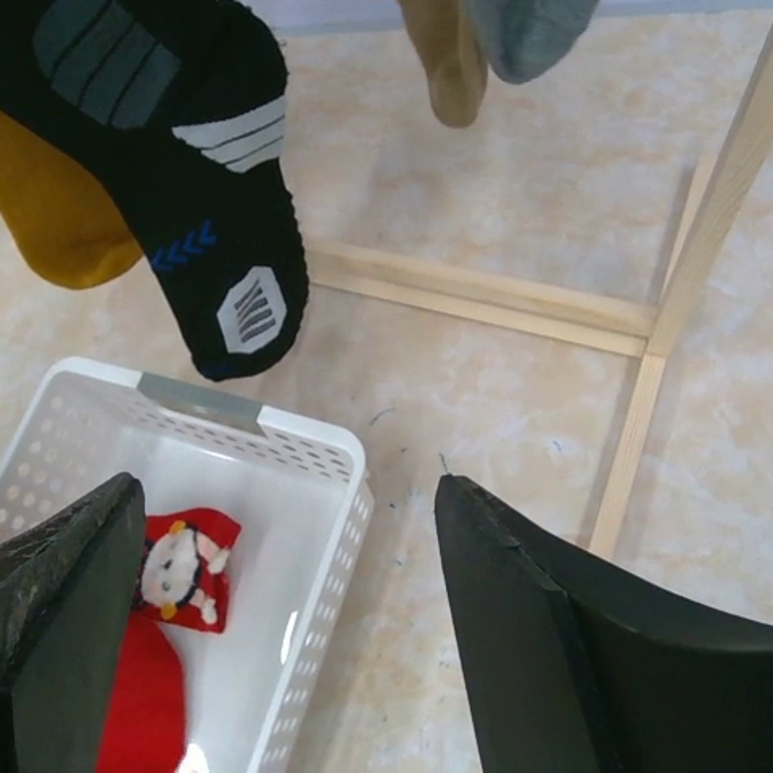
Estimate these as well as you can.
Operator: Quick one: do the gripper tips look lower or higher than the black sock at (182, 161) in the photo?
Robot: Lower
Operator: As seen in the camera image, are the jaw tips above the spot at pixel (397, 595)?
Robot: Yes
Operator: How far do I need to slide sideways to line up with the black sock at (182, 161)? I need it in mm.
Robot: Left 52 mm
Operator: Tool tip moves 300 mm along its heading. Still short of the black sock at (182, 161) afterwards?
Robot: No
